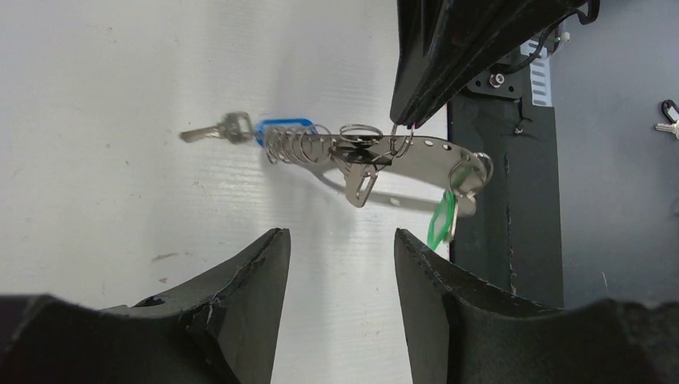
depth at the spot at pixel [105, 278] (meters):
0.23
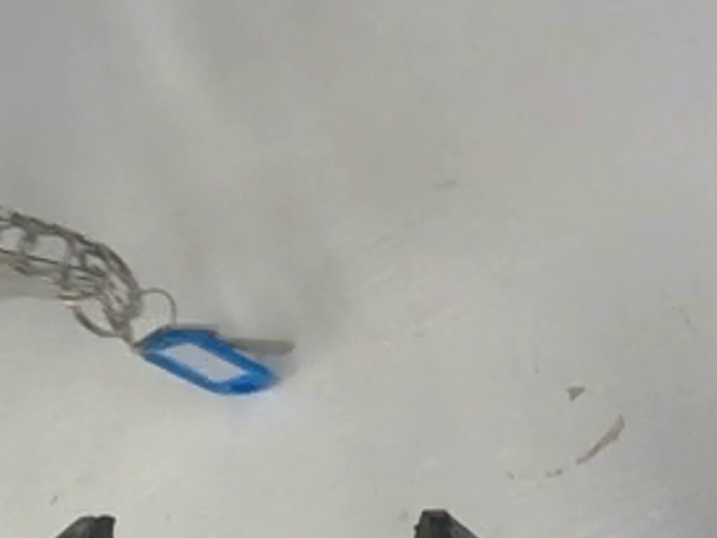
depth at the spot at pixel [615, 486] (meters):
0.32
